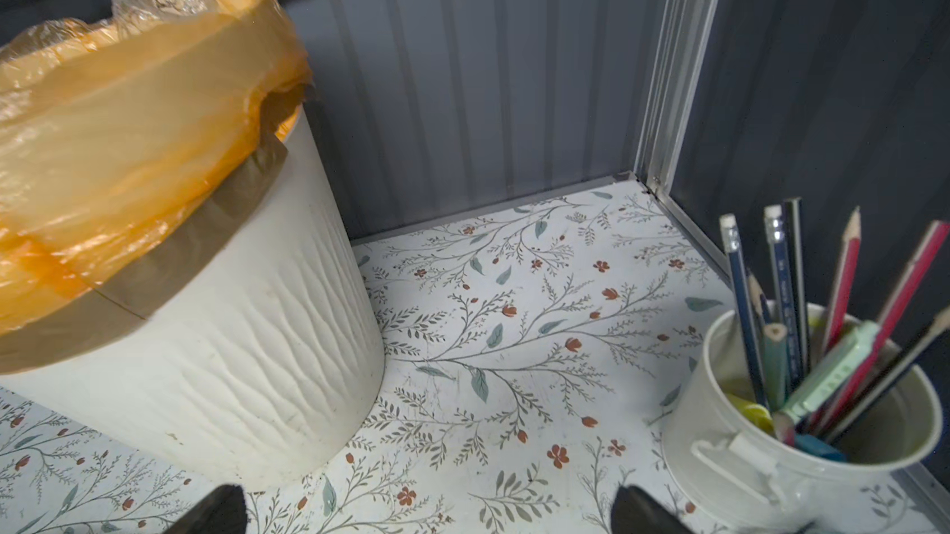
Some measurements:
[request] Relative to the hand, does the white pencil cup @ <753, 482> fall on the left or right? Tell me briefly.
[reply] Right, as far as I can tell.
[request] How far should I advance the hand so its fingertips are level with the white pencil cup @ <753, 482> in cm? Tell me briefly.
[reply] Something like 7.5cm.
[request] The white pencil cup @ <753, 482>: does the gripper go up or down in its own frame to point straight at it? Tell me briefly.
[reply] You'd move down.
